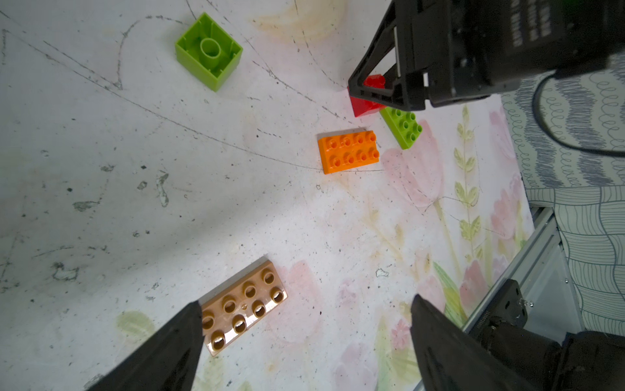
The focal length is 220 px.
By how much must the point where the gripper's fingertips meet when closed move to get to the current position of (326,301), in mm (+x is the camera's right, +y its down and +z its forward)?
(17, 47, 110)

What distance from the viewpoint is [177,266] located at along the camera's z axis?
6.08 inches

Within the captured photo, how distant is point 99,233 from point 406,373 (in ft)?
1.023

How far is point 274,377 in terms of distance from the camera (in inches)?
7.10

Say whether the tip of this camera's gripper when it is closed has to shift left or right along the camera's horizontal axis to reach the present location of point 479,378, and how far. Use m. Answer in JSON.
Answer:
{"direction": "right", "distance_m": 0.047}

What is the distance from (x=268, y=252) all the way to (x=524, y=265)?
456 mm

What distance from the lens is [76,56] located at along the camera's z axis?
13.7 centimetres

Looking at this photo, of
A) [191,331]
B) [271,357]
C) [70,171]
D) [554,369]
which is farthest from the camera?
[554,369]

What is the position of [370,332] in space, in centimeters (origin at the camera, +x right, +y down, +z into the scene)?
(6.4, 13.8, 22.6)

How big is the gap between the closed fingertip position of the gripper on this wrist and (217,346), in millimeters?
99

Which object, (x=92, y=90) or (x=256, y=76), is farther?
(x=256, y=76)

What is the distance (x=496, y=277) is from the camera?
339 mm

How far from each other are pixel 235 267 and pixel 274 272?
1.22 inches

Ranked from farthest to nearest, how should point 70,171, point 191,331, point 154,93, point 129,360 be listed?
point 154,93 > point 70,171 > point 191,331 > point 129,360

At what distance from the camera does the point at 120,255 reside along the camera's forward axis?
5.54 inches

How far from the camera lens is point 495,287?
337 millimetres

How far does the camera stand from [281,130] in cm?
19.5

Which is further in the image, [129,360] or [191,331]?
[191,331]

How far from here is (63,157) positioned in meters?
0.131

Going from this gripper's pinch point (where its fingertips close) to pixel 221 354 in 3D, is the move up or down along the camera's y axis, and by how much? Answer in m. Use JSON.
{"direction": "down", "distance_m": 0.064}

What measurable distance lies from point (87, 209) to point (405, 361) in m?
0.318

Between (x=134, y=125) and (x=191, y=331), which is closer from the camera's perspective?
(x=191, y=331)

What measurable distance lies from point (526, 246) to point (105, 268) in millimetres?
576

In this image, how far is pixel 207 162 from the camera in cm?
16.7

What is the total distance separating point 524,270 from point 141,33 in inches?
23.06

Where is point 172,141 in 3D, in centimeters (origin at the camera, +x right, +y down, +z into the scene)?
(-9.7, -3.3, 15.7)

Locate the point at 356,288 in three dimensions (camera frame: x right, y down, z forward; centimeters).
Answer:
(4.9, 9.3, 22.2)
